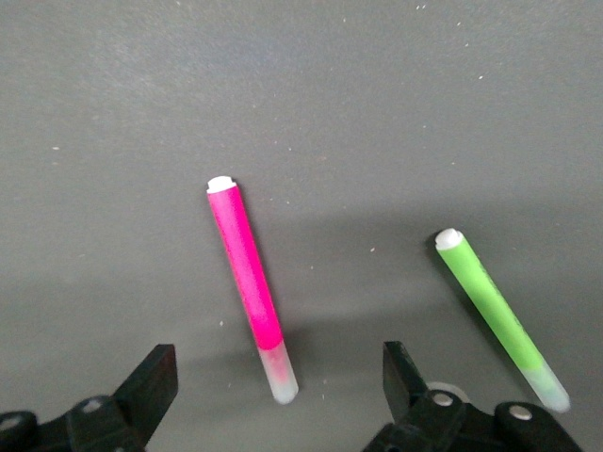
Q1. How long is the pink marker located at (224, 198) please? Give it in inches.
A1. About 5.4 in.

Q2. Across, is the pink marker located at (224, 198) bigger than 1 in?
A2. Nope.

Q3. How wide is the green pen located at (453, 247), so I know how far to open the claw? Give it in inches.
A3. About 0.6 in.

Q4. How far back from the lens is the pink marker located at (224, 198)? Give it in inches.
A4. About 7.1 in.

